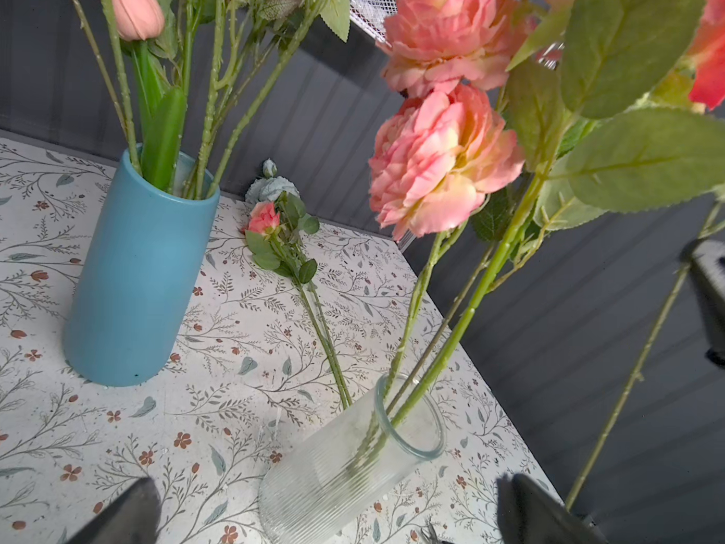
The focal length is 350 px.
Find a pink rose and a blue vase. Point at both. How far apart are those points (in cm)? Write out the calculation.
Pink rose: at (446, 157), depth: about 15.6 cm
Blue vase: at (151, 233), depth: about 25.5 cm
Offset in the image plane: about 18.3 cm
Depth offset = 25.5 - 15.6 = 9.9 cm
Distance = sqrt(offset in the image plane^2 + depth offset^2) = sqrt(18.3^2 + 9.9^2) = 20.8 cm
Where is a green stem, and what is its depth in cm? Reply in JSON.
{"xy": [116, 44], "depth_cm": 21.7}
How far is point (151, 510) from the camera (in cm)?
9.1
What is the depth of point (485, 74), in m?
0.165
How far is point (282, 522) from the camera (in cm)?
32.9
